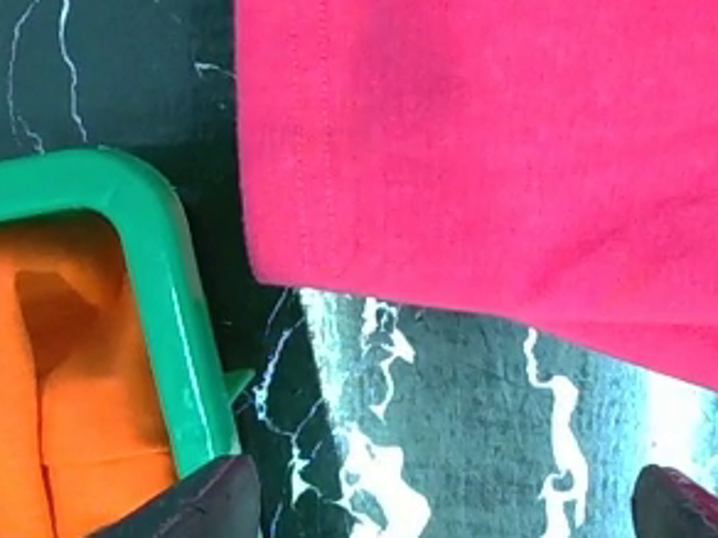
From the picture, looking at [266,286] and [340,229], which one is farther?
[266,286]

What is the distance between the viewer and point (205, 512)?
0.118 meters

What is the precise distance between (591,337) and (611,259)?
0.076 feet

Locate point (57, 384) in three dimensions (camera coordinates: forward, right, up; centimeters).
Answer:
(21.9, -6.7, -2.6)

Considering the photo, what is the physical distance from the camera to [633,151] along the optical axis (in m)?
0.240

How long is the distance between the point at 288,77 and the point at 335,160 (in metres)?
0.023

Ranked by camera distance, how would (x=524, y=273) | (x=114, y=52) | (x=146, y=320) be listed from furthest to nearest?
(x=114, y=52), (x=524, y=273), (x=146, y=320)

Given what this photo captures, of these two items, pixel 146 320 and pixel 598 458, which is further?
pixel 598 458

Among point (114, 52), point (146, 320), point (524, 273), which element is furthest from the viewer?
point (114, 52)

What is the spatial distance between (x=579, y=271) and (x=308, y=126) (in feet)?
0.247

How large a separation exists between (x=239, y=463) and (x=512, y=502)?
0.149 meters

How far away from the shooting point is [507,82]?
242 millimetres

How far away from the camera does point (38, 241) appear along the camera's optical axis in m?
0.217

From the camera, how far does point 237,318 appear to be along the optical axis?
0.885 feet

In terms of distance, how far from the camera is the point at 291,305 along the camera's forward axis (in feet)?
0.878

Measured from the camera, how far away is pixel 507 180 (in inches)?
9.44

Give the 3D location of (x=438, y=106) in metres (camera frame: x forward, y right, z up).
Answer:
(0.241, 0.020, 0.040)

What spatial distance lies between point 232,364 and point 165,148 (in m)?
0.061

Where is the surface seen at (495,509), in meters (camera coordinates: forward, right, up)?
(0.271, 0.039, -0.070)

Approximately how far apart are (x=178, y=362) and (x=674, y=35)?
14.5 centimetres

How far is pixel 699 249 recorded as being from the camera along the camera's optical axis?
23.5cm

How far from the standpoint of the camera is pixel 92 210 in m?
0.208

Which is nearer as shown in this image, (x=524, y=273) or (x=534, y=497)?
(x=524, y=273)
